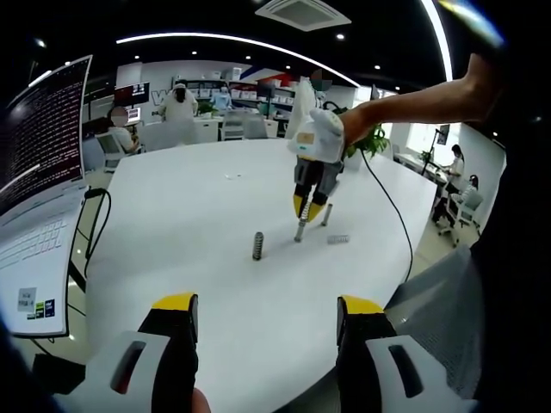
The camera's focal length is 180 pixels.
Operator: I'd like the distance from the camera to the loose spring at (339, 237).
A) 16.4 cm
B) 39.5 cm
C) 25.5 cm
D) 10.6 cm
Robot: B
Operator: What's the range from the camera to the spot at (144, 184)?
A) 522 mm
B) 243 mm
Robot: A
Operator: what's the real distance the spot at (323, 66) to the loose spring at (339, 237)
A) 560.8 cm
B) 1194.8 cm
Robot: A
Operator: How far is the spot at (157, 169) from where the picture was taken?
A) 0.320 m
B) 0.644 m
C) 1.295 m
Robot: B
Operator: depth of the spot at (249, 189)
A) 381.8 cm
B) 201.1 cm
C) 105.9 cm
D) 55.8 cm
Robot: D
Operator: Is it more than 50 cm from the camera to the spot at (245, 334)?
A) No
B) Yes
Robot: A
